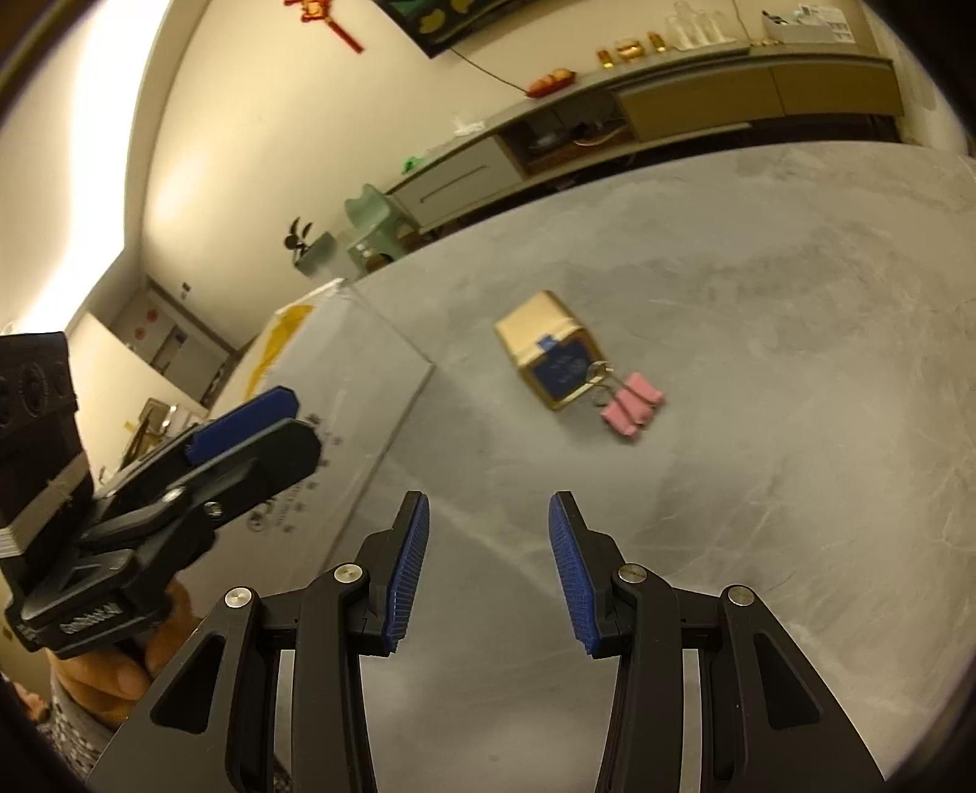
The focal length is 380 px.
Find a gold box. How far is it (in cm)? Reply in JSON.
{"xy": [550, 348], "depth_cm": 20.2}
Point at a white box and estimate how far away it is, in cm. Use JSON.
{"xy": [354, 373], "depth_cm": 29.1}
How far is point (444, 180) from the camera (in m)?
1.41
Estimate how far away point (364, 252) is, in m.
1.86
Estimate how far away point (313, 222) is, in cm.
220.8
